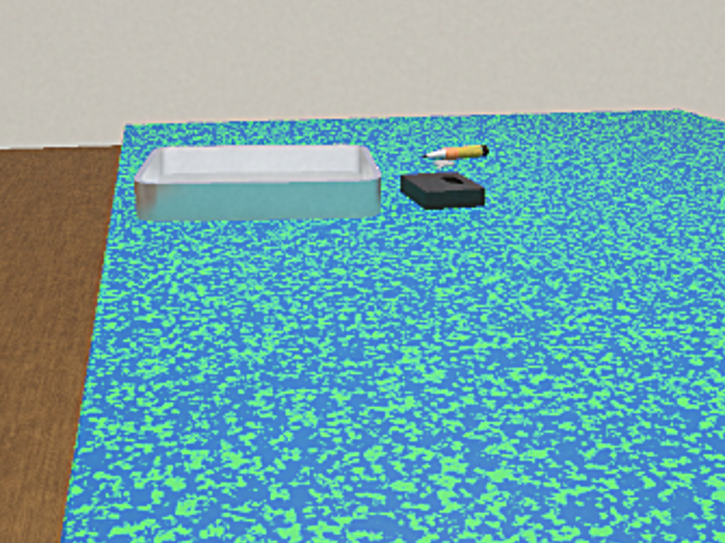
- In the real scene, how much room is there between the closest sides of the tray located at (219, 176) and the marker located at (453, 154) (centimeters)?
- 10.4cm
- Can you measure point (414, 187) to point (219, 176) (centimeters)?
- 21.3cm
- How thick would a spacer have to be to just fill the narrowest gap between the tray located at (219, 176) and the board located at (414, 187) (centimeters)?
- 2.8cm
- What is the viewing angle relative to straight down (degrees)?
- 71°
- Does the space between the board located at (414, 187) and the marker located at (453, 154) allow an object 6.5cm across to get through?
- yes
